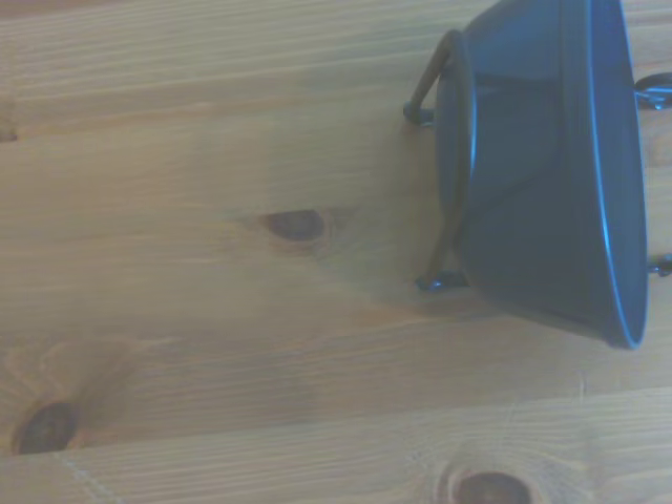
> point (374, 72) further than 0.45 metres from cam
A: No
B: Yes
A
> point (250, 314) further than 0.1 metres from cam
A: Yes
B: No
A
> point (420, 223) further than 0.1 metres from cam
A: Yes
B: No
A
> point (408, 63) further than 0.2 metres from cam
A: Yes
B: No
A
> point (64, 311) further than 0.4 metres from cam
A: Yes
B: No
B
